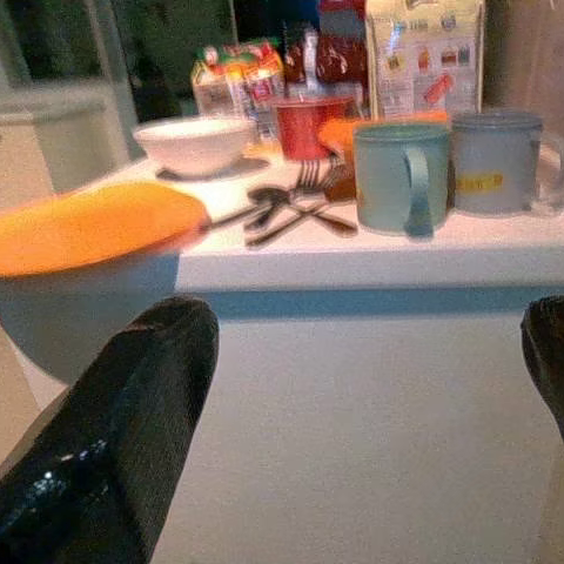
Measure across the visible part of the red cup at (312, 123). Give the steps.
Real size ≈ 8.1 cm
Endpoints: (312, 97), (314, 159)
Size in pixels = √((314 − 312)² + (159 − 97)²) = 62 px
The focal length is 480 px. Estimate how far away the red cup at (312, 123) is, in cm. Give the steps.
Depth = focal length × real size / size in pixels = 480 × 8.1 / 62 = 62.7 cm
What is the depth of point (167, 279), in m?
0.410
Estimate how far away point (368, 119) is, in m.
0.671
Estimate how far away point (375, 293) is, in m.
0.398
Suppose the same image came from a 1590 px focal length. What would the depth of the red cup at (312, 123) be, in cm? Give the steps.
Depth = focal length × real size / size in pixels = 1590 × 8.1 / 62 = 207.7 cm
